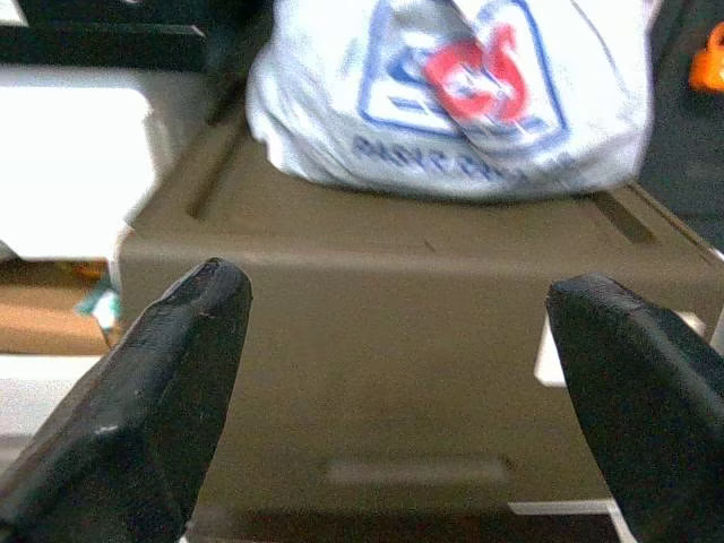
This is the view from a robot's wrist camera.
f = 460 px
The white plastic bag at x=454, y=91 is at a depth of 30 cm.
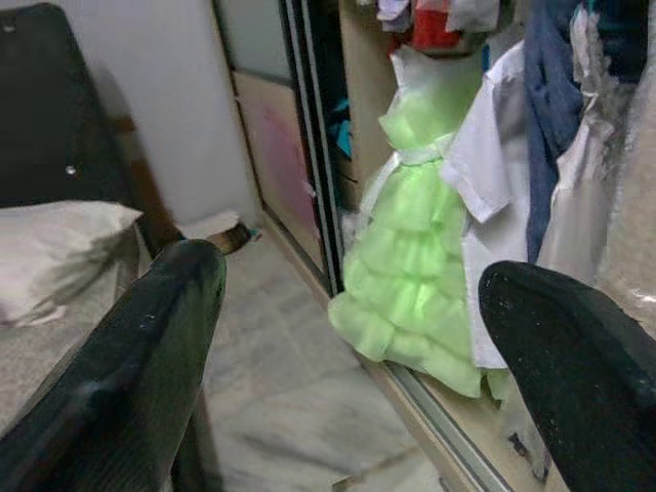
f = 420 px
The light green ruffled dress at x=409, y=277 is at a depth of 82 cm.
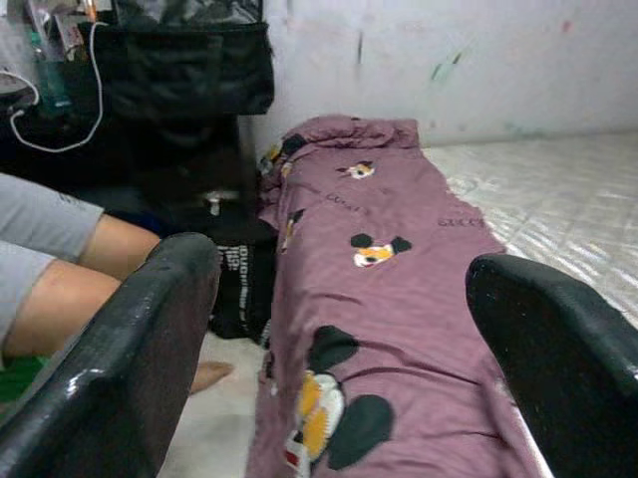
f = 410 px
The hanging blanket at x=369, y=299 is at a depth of 69 cm.
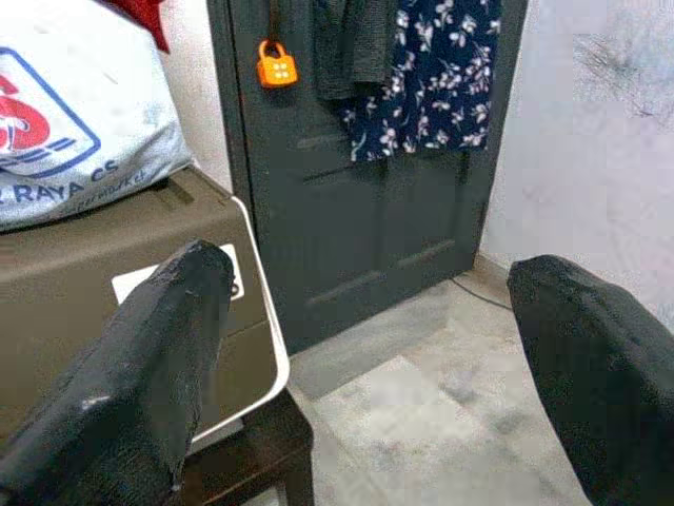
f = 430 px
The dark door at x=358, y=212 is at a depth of 105 cm.
